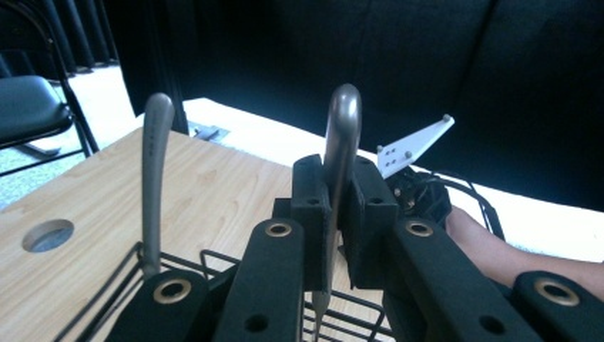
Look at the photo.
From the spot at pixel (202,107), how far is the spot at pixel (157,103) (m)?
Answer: About 1.61 m, straight-line.
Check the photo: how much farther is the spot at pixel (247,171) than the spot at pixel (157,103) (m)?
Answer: by 0.29 m
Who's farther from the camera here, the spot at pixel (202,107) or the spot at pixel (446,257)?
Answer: The spot at pixel (202,107) is more distant.
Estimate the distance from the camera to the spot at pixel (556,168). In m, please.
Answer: Approximately 1.06 m.
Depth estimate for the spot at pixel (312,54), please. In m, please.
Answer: 1.19 m.
